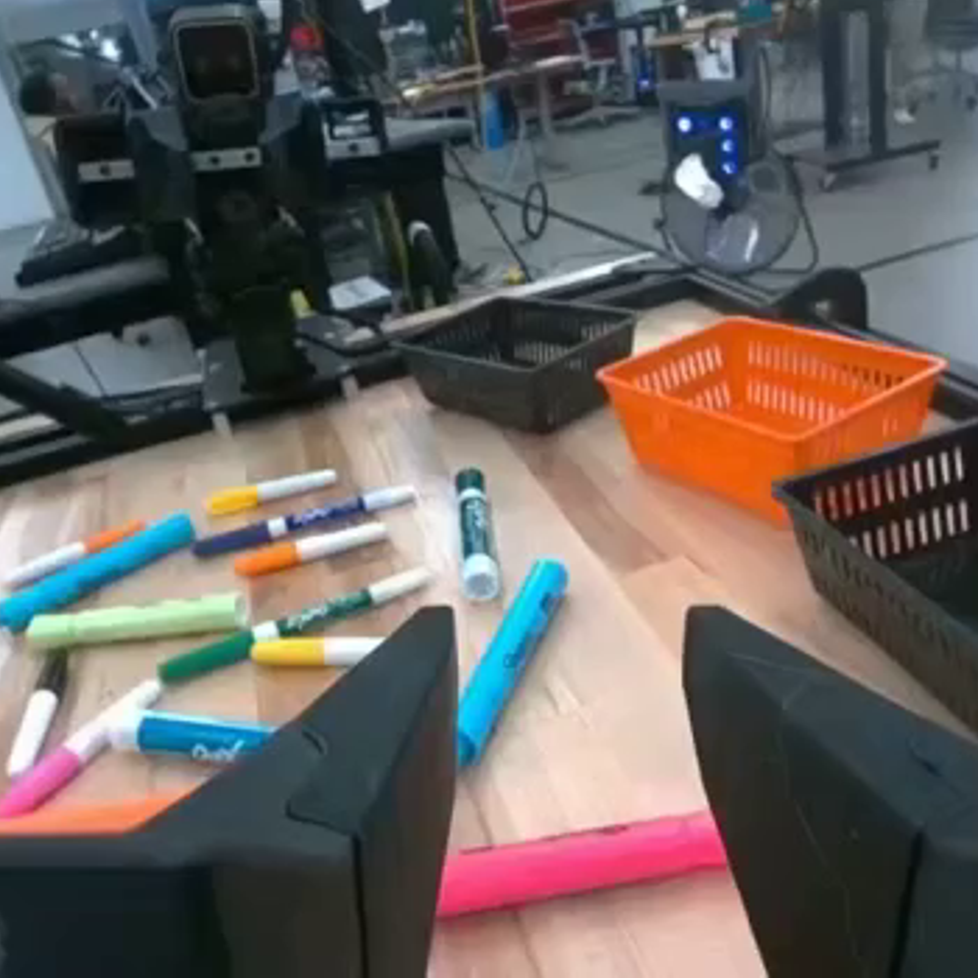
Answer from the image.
[request] Shift the hand to face the pink marker at pixel x=54, y=769: how much over and up or down? A rough figure will do.
[reply] left: 19 cm, down: 19 cm
[request] Left or right of the claw is the green marker at pixel x=230, y=652?
[reply] left
[request] What is the forward (approach-axis) distance from the jaw tips to the pink marker at pixel x=54, y=769? A rough figure will do.
[reply] roughly 22 cm
[request] Estimate how much forward motion is left before the fingertips come level with the green marker at pixel x=230, y=652. A rough figure will do.
[reply] roughly 28 cm
